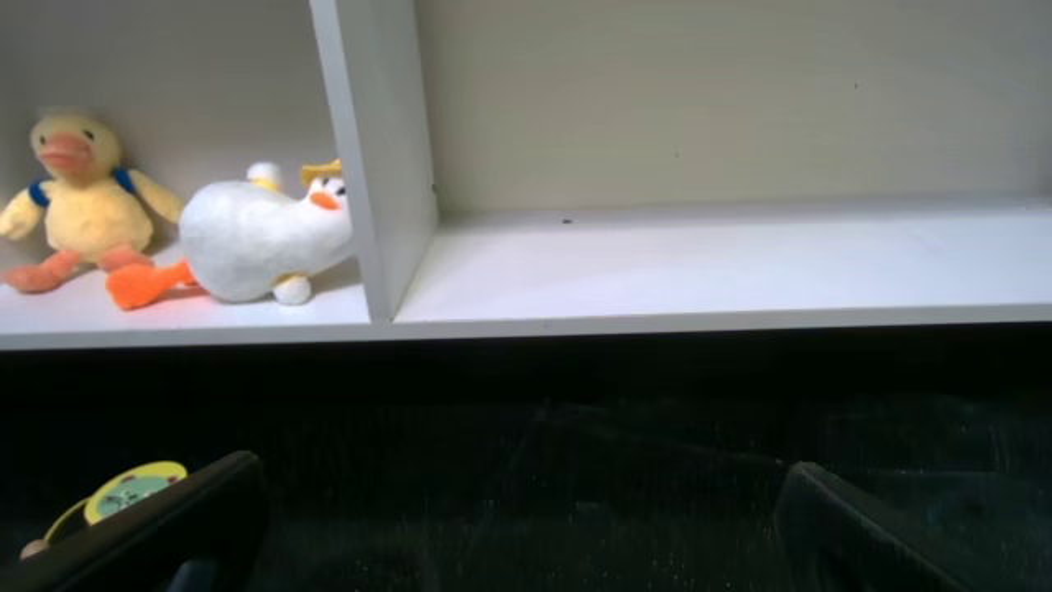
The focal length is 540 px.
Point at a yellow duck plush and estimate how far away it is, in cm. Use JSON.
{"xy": [86, 204], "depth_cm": 38.3}
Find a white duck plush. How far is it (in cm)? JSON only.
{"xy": [265, 239], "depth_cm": 32.4}
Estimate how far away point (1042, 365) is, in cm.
38.8
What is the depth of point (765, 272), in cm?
34.9
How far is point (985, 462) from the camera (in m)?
0.319
